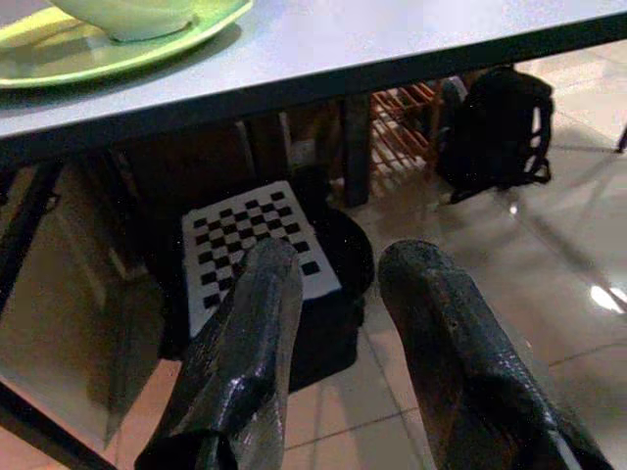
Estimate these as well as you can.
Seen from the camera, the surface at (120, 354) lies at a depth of 0.894m.
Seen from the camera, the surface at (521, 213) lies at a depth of 1.039m.
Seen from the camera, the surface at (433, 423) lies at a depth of 0.075m.
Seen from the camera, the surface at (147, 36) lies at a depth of 0.297m.
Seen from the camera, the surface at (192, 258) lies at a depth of 0.763m.
